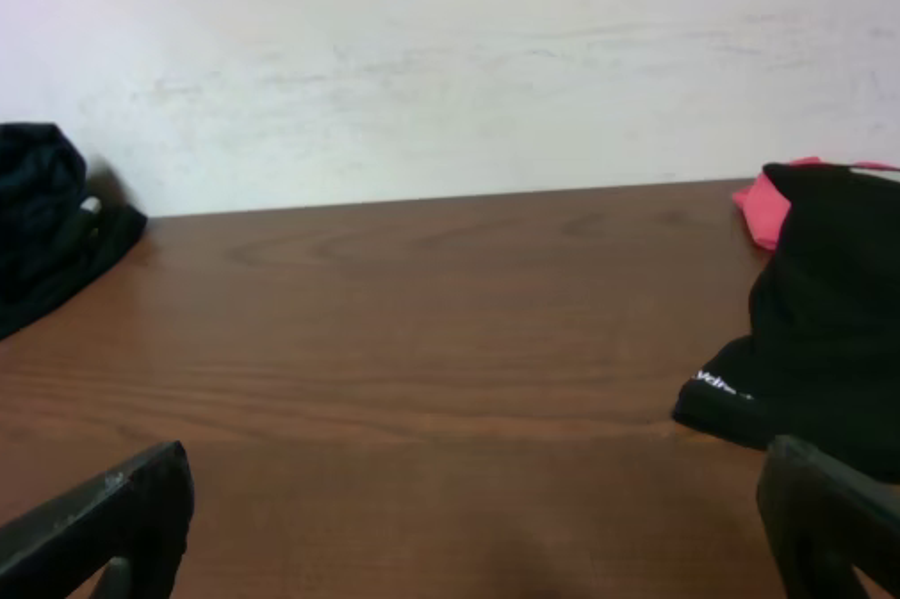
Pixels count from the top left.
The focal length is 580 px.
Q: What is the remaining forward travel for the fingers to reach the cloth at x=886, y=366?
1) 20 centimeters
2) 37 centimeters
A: 1
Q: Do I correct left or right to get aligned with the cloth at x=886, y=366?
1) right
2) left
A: 1
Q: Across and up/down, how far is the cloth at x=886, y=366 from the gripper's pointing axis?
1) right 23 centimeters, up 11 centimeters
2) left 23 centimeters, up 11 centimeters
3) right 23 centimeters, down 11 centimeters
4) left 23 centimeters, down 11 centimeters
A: 3
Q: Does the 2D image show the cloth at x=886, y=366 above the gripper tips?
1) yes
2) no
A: 1
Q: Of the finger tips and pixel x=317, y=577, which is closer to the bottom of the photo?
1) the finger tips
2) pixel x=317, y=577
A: 2
